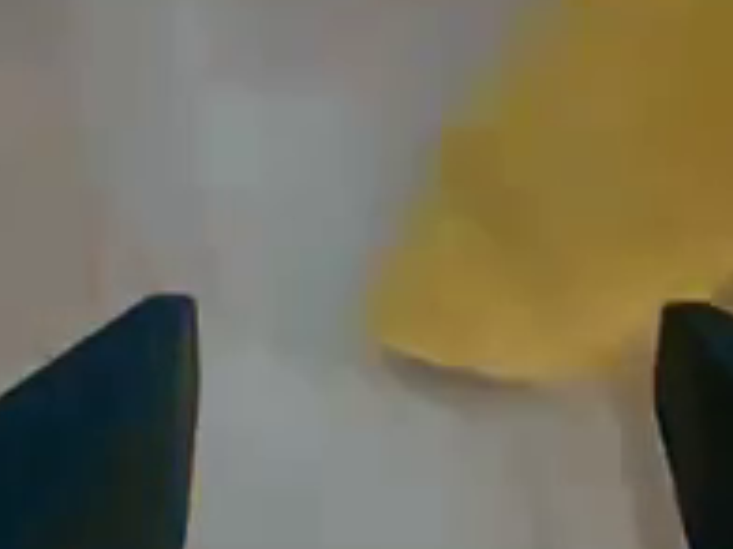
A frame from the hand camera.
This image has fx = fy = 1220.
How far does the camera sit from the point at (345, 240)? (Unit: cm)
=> 14.9 centimeters
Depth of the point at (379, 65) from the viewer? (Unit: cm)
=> 15.6 centimeters
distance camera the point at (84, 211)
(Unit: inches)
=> 6.0 inches
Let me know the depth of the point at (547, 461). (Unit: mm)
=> 140 millimeters
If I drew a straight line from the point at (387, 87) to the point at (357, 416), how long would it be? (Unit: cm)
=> 4.2 centimeters
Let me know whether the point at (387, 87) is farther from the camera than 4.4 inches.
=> Yes
